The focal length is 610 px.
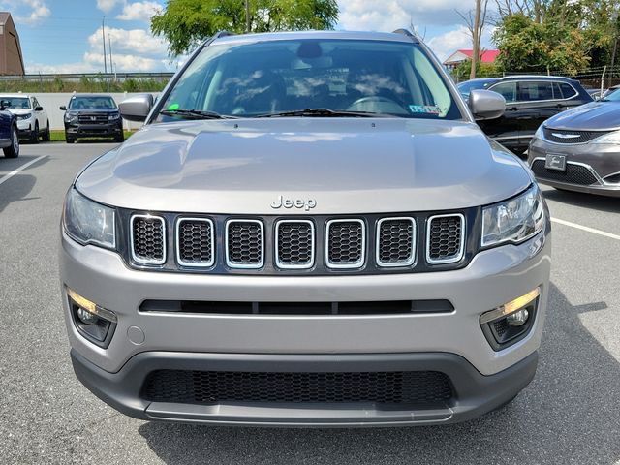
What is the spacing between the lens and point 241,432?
97.4 inches

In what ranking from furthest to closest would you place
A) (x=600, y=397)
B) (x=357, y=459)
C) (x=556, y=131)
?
1. (x=556, y=131)
2. (x=600, y=397)
3. (x=357, y=459)

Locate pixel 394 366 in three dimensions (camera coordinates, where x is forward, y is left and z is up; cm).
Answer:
(189, -26, -42)

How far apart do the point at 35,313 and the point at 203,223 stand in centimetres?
249

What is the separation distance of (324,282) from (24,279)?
353 cm

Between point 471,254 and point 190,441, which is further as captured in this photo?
point 190,441

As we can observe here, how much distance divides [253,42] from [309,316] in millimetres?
2265

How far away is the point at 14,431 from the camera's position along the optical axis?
8.22 feet

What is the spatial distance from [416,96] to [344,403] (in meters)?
1.84

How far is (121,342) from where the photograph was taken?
6.43 ft

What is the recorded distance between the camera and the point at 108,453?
7.72ft

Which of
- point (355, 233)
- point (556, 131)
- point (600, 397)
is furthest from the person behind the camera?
point (556, 131)

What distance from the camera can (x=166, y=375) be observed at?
79.6 inches

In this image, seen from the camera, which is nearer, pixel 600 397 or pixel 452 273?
pixel 452 273

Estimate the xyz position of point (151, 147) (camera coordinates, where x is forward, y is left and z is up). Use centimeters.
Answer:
(240, 62, 33)

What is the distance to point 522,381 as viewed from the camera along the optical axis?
211 centimetres

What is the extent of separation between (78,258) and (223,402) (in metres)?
0.68

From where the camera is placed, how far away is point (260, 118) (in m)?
2.91

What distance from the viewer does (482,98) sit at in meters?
3.39

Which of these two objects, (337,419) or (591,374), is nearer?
(337,419)

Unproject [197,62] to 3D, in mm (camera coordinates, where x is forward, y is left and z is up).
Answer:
(3541, 655, 987)

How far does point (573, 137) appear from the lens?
23.8 feet

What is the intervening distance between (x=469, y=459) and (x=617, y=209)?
588 centimetres
